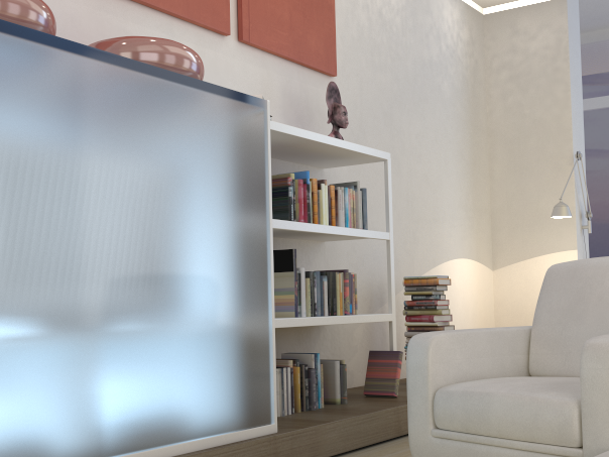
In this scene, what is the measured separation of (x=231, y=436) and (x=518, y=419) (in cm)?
107

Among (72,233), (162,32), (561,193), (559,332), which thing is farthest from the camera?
(561,193)

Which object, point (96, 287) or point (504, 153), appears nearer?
point (96, 287)

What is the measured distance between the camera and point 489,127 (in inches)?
312

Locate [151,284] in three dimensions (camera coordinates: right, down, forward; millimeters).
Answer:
(-535, 197, 3096)

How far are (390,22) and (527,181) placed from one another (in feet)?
6.87

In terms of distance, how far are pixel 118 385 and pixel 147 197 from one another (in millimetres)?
664

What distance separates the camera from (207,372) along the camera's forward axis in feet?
10.9

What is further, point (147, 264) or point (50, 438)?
point (147, 264)

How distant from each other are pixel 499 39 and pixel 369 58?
224 cm

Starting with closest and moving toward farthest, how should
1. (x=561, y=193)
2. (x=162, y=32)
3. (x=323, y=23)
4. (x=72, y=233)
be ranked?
(x=72, y=233) → (x=162, y=32) → (x=323, y=23) → (x=561, y=193)

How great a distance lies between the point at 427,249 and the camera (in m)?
6.71

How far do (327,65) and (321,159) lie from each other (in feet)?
2.41

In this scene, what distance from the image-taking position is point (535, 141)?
303 inches

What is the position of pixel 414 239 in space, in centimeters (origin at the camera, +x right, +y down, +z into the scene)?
(79, 8, 655)

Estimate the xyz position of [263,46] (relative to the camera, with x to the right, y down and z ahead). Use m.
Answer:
(-0.23, -1.00, 4.97)

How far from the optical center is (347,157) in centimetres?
511

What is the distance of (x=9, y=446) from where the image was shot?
99.2 inches

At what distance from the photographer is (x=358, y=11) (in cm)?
603

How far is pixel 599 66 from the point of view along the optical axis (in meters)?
11.2

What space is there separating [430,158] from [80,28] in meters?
3.60

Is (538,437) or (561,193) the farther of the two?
(561,193)

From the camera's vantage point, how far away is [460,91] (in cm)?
746
